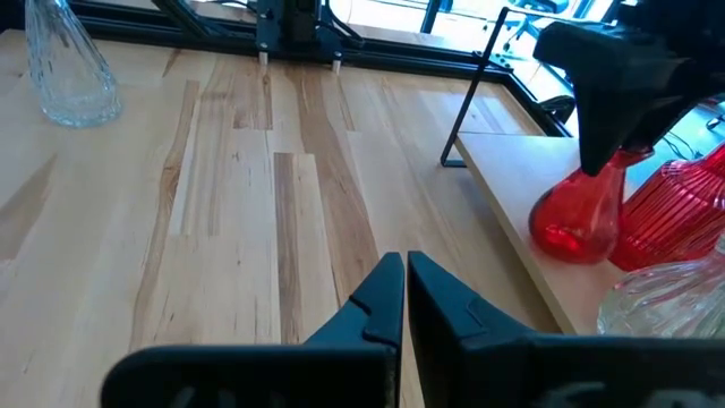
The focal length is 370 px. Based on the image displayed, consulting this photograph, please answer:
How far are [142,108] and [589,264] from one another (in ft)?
1.567

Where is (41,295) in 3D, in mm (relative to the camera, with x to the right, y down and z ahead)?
(-222, 61, 246)

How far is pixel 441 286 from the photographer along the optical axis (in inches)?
3.14

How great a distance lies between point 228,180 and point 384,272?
0.306 metres

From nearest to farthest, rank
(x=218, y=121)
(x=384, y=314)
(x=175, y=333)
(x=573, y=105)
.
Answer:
1. (x=384, y=314)
2. (x=175, y=333)
3. (x=218, y=121)
4. (x=573, y=105)

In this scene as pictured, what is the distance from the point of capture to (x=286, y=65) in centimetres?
54.0

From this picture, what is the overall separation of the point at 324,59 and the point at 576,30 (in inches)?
16.61

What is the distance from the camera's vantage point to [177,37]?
50.1 cm

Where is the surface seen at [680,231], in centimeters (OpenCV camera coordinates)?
(24.8, 2.2, 29.1)

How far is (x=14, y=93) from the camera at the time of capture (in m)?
0.374

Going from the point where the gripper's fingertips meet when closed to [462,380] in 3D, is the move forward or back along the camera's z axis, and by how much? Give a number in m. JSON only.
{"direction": "back", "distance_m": 0.052}

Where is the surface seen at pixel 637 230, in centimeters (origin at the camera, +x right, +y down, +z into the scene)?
(22.7, 2.2, 30.9)

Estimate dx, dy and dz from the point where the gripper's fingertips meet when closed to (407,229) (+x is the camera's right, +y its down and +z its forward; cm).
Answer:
(2.6, 0.6, 25.3)

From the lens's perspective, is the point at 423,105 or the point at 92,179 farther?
the point at 423,105

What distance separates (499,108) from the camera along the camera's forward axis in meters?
0.591

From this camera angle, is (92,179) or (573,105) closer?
(92,179)

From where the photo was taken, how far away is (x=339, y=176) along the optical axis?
0.396 meters

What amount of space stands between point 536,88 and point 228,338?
0.616 meters

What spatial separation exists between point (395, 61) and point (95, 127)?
0.422 m

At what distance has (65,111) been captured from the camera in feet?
1.153

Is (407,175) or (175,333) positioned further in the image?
(407,175)

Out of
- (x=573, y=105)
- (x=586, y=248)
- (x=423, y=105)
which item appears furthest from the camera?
(x=573, y=105)

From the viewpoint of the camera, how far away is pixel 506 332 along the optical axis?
0.197ft

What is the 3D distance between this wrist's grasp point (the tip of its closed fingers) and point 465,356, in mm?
54

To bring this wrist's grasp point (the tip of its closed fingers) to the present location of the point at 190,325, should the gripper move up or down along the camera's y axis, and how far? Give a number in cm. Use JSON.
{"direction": "down", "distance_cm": 6.6}

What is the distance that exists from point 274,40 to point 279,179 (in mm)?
272

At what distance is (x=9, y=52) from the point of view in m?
0.418
